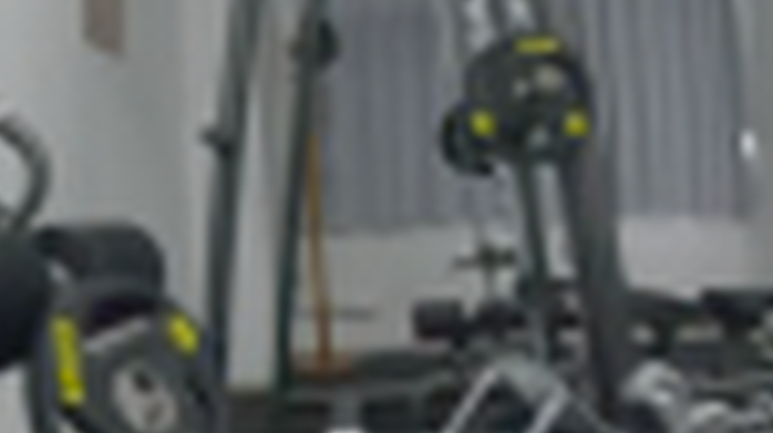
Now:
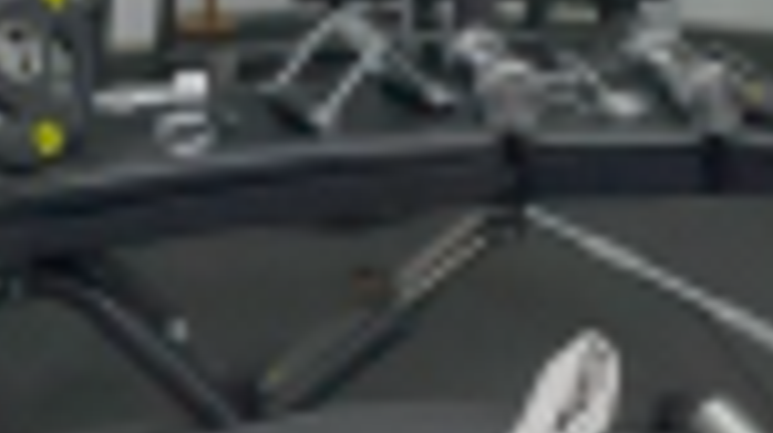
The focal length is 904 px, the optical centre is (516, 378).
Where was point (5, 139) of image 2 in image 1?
out of view
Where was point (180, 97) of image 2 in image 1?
out of view
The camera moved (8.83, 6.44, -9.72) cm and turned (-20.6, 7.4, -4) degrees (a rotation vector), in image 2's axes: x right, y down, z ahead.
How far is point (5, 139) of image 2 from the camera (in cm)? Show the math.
In image 1: out of view, so can't triangulate
Estimated depth: about 80.2 cm
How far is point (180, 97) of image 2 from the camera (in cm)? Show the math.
In image 1: out of view, so can't triangulate
Estimated depth: about 92.3 cm
